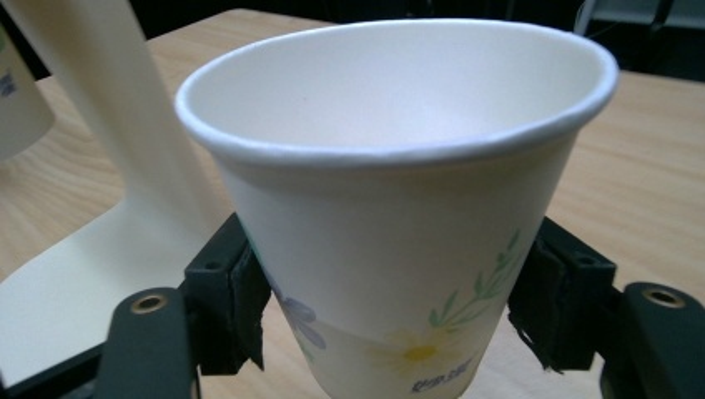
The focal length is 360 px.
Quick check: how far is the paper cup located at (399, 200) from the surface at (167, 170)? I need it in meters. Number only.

0.155

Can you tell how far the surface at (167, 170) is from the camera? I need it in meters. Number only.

0.168

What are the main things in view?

Paper cup, black gripper, white stand, wooden table

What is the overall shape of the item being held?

It is round and tapers to be narrower toward the bottom.

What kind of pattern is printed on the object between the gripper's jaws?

Floral

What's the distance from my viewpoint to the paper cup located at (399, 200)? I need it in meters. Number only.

0.044

